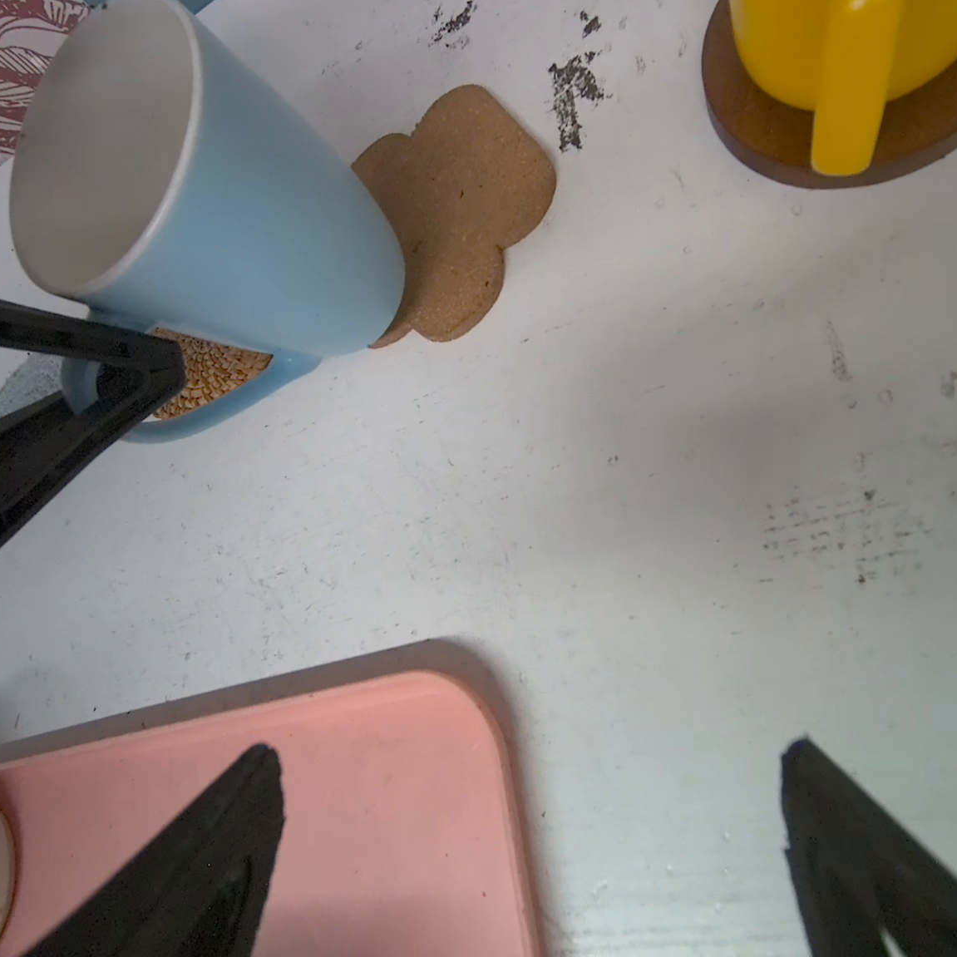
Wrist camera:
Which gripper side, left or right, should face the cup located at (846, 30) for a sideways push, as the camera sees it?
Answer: right
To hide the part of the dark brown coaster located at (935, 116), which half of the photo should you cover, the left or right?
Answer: right
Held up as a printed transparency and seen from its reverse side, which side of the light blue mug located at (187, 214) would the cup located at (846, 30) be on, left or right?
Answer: left
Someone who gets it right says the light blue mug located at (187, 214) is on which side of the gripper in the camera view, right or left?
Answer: left
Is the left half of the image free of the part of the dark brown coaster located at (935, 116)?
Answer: yes
